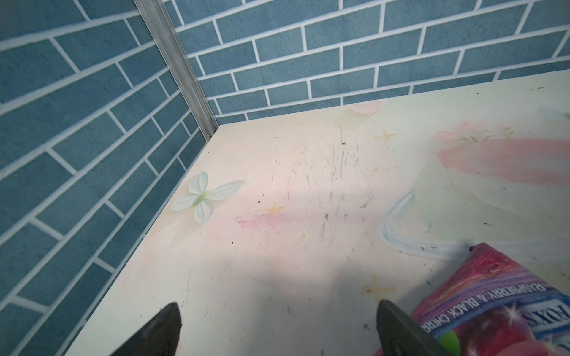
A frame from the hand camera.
From where the camera stands, is point (169, 233) or point (356, 36) closer? Use a full sentence.
Answer: Comparing point (169, 233) with point (356, 36), the nearer to the camera is point (169, 233).
From where the camera stands, is point (348, 318) or point (207, 228) closer? Use a full sentence.
Answer: Comparing point (348, 318) with point (207, 228), the nearer to the camera is point (348, 318).
From where the camera stands, is point (331, 146) or point (468, 306) closer? Use a full sentence.
Answer: Comparing point (331, 146) with point (468, 306), the nearer to the camera is point (468, 306).
I'm wondering how far point (169, 233) is from point (348, 318). Round it. Use a full sentence.
Answer: Taking depth into account, point (348, 318) and point (169, 233) are 24 cm apart.
Depth reading at point (254, 320)? Round it. Use a full sentence.
Answer: Seen from the camera, point (254, 320) lies at a depth of 17 cm.
